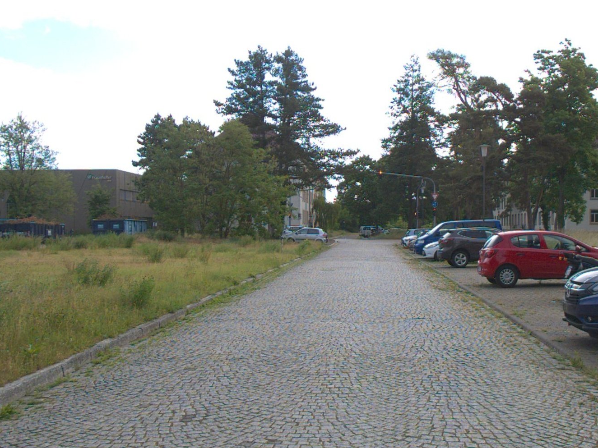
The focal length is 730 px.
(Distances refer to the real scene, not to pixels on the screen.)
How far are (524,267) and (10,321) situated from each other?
14.0 m

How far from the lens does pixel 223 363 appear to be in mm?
8436

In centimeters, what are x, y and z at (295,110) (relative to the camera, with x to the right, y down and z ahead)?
(-39, -1180, 7962)

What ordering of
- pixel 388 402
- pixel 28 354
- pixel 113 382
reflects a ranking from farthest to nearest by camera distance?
pixel 28 354 → pixel 113 382 → pixel 388 402

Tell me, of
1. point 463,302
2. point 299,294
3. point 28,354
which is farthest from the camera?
point 299,294

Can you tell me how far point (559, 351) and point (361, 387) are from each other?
3575 millimetres

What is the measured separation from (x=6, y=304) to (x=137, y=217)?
50.0 metres

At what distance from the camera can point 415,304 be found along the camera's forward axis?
1415 centimetres

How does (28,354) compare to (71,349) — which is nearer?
(28,354)

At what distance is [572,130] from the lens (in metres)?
68.9

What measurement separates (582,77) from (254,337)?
67955mm

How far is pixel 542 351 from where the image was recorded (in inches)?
374

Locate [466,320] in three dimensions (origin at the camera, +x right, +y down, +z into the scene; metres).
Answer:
(2.85, 1.57, 12.32)

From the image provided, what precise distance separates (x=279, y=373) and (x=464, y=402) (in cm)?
208

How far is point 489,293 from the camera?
17.0 m

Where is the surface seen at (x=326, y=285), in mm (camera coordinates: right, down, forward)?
(720, 1518, 18756)

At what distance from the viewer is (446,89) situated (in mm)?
76054

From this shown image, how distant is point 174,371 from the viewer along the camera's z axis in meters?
8.08

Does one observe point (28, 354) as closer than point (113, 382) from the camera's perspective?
No

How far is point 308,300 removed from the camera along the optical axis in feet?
49.8

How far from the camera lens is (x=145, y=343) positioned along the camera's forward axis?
1028cm

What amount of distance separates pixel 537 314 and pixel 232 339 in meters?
5.95

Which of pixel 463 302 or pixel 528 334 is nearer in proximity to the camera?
pixel 528 334
